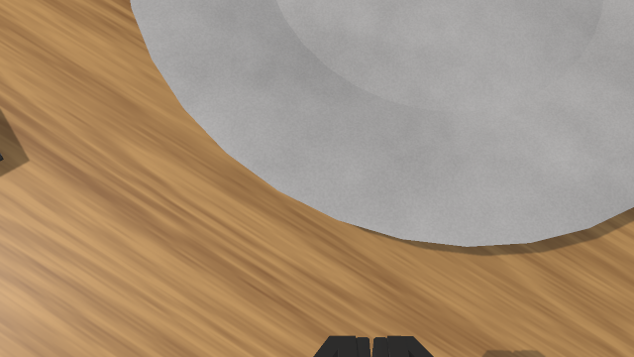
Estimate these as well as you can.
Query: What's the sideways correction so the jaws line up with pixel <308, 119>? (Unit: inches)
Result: left: 0.5 inches
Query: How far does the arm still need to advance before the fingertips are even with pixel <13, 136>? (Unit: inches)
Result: 3.8 inches
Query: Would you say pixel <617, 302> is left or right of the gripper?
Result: right
